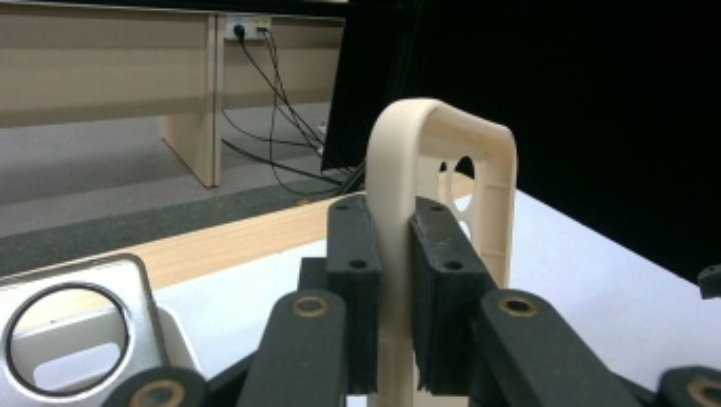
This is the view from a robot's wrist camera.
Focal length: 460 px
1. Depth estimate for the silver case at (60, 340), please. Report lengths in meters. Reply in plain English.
The silver case at (60, 340) appears at a camera distance of 0.225 m.
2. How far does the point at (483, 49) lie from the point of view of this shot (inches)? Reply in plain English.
The z-distance from the camera to the point at (483, 49) is 50.6 in.
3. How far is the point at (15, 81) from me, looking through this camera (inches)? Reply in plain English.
The distance between the lens and the point at (15, 81) is 50.7 in.
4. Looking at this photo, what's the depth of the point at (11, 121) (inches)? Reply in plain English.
The distance between the lens and the point at (11, 121) is 52.6 in.
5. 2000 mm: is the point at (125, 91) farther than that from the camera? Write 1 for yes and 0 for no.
0
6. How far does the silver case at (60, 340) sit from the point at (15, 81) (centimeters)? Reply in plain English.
The direct distance between the point at (15, 81) and the silver case at (60, 340) works out to 142.5 cm.
